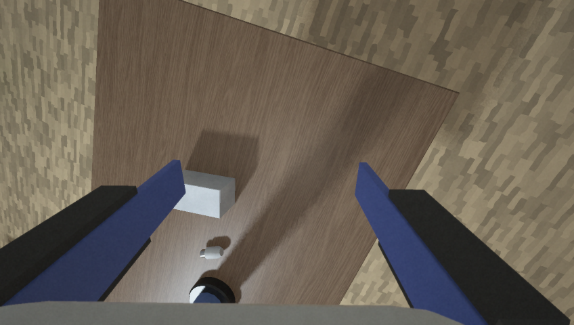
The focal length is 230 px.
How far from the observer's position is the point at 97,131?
40.6 cm

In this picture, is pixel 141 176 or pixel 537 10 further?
pixel 537 10

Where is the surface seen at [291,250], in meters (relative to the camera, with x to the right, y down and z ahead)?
(0.007, 0.148, 0.384)

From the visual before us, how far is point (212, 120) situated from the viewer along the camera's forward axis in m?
0.352

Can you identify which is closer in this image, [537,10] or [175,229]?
[175,229]

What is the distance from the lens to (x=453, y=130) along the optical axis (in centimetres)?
101.7

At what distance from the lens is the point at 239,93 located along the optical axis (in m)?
0.331

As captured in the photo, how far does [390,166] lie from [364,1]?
96.4 centimetres

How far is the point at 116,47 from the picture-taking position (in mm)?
355

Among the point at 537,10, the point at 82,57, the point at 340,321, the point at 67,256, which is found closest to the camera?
the point at 340,321

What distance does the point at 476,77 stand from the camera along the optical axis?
0.947 meters

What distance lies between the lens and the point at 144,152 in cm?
39.6

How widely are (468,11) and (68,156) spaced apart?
2398 mm

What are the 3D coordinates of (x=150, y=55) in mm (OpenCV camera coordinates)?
(-208, -163, 345)

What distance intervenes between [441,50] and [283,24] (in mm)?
691

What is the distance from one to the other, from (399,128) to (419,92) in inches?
1.93

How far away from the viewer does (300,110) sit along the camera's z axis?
0.319 meters
